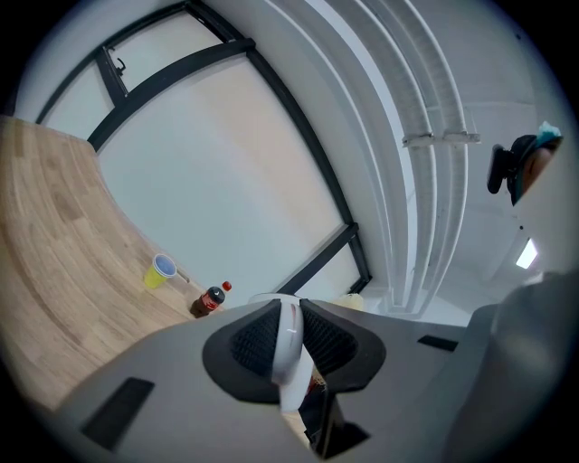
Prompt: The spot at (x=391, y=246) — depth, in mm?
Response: Around 1083mm

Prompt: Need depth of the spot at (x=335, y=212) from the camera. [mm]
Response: Around 1147mm

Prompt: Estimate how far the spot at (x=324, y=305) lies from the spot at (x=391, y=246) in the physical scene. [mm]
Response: Around 1346mm

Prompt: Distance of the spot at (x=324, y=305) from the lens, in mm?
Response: Around 96mm

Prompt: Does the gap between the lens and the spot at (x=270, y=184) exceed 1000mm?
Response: Nope

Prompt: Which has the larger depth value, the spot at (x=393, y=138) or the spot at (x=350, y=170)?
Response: The spot at (x=350, y=170)

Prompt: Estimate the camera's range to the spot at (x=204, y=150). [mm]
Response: Around 631mm

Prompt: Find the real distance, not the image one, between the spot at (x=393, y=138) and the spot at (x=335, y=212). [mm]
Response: Around 701mm

